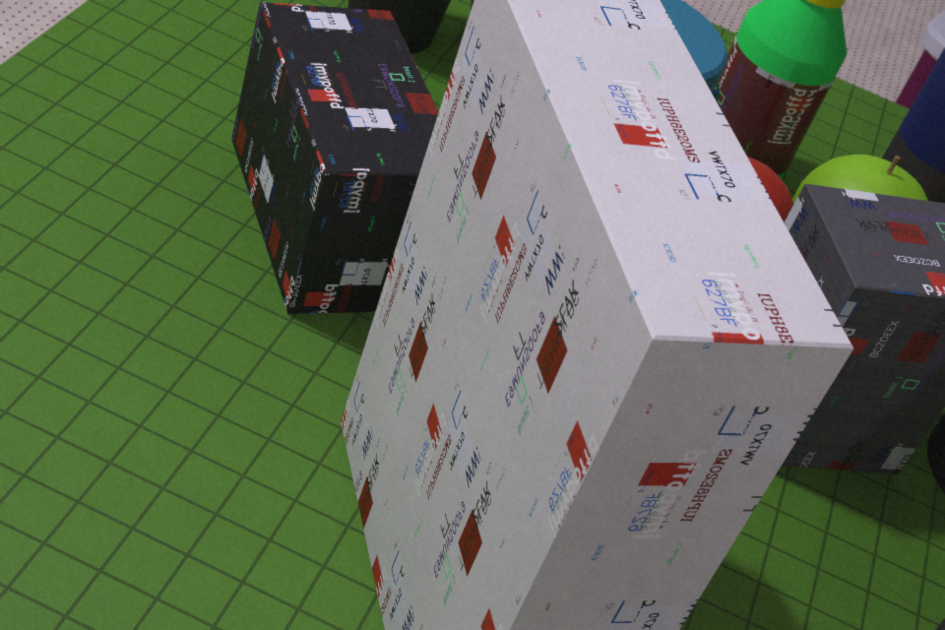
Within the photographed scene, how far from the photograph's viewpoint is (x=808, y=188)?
0.63m

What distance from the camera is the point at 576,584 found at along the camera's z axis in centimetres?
41.2

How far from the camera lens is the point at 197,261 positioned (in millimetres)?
650

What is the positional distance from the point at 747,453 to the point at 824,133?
1.766 ft

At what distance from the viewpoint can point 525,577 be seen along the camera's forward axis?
412mm

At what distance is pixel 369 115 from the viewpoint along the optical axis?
62.7 cm

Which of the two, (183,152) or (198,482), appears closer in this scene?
(198,482)

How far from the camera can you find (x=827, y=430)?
64.4cm

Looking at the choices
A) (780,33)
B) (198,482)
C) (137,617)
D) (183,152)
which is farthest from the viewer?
(780,33)

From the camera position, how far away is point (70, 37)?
74.6 cm

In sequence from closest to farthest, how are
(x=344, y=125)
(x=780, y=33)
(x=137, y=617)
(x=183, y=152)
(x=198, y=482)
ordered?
(x=137, y=617) → (x=198, y=482) → (x=344, y=125) → (x=183, y=152) → (x=780, y=33)

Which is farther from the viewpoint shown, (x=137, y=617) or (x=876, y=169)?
(x=876, y=169)

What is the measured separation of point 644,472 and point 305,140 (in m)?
0.28

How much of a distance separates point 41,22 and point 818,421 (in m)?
1.75

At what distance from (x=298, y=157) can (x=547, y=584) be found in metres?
0.27

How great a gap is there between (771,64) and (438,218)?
1.061 ft

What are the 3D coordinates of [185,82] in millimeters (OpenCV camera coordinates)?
(-145, -117, 745)

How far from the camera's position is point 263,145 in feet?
2.19

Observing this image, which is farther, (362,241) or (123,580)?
(362,241)

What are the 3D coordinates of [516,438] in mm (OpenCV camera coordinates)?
(13, 35, 423)

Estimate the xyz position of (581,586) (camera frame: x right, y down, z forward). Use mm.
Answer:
(30, 76, 413)

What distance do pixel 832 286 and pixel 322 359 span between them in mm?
214

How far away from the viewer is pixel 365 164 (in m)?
0.60
